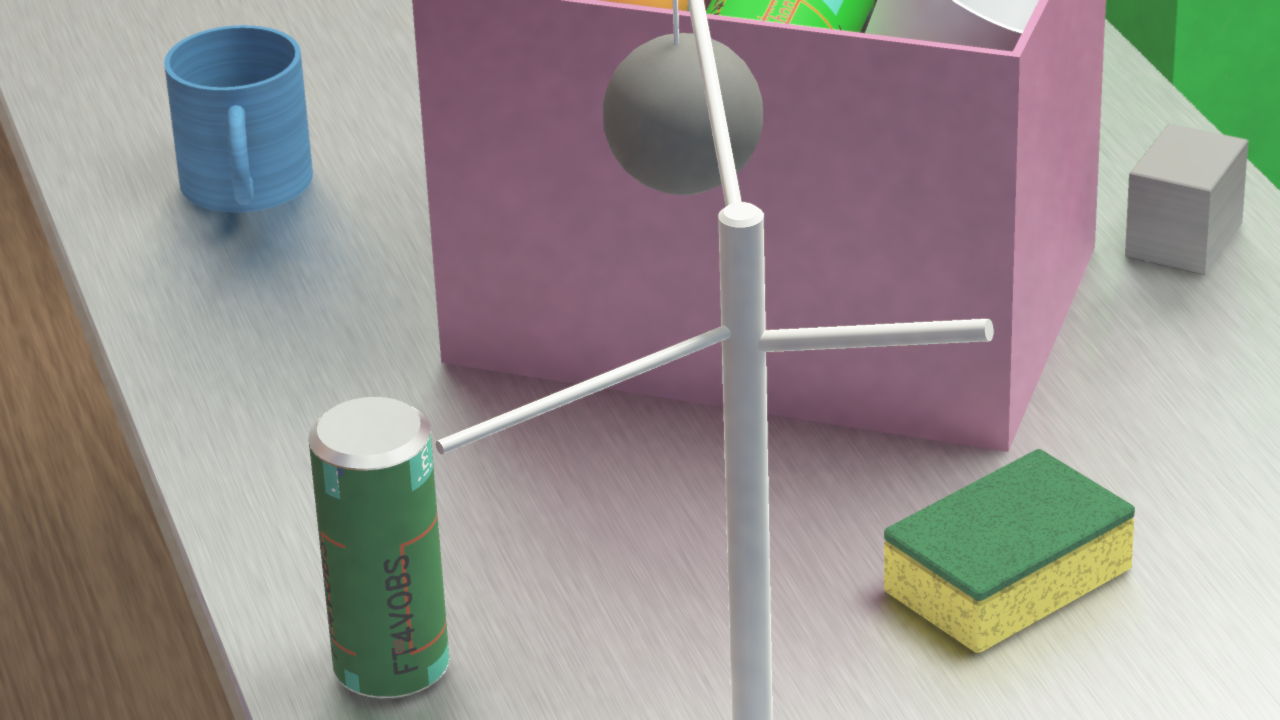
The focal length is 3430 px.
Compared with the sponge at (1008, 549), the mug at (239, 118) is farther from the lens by 0.3 meters.
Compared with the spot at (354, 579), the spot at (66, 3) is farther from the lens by 0.6 meters.
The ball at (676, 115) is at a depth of 1.4 meters.
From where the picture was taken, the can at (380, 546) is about 1.5 meters away.
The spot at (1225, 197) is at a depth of 1.8 meters.
